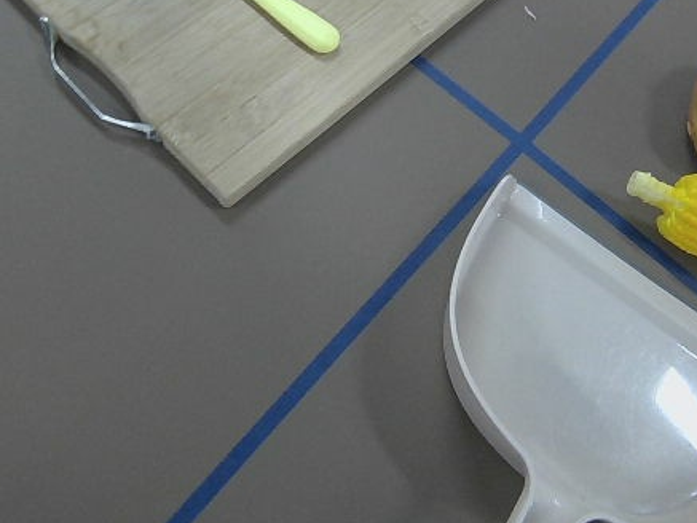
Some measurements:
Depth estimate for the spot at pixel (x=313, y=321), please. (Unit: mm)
448 mm.
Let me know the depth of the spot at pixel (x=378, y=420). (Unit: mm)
434 mm.
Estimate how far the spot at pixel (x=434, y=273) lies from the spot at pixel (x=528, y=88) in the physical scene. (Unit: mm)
160 mm.
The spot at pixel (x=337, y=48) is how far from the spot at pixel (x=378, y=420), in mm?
243 mm.
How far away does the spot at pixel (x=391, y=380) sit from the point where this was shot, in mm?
442 mm.
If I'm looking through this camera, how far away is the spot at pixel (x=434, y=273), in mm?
467 mm.
